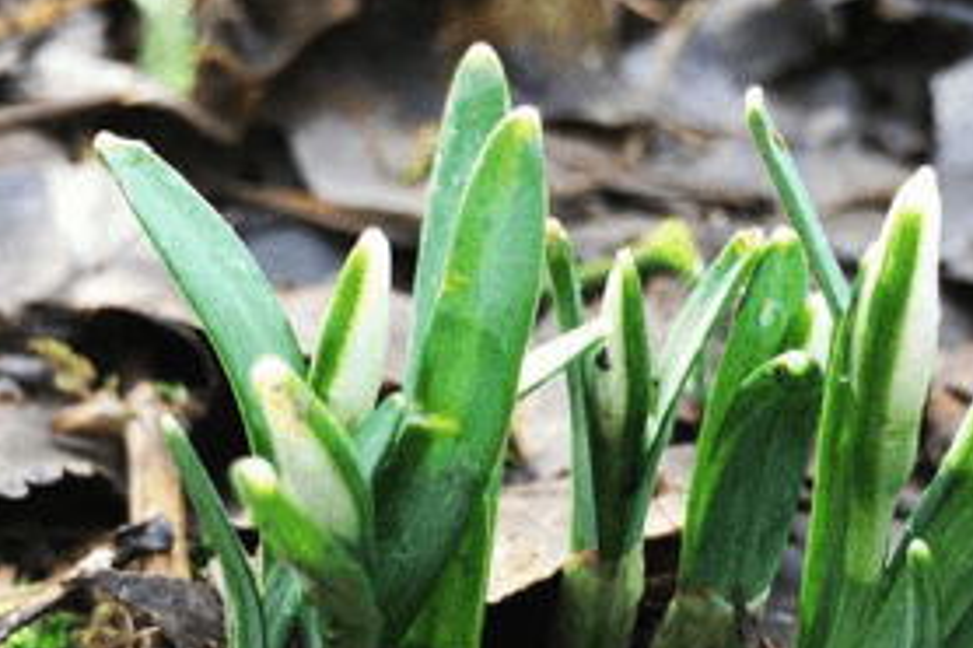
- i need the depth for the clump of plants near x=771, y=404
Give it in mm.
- The depth is 240 mm.
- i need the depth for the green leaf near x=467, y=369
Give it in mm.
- The depth is 218 mm.
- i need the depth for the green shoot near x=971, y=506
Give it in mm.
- The depth is 224 mm.
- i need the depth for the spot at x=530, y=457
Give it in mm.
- The depth is 302 mm.
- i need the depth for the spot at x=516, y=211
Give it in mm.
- The depth is 214 mm.
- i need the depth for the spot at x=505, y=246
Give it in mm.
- The depth is 215 mm.
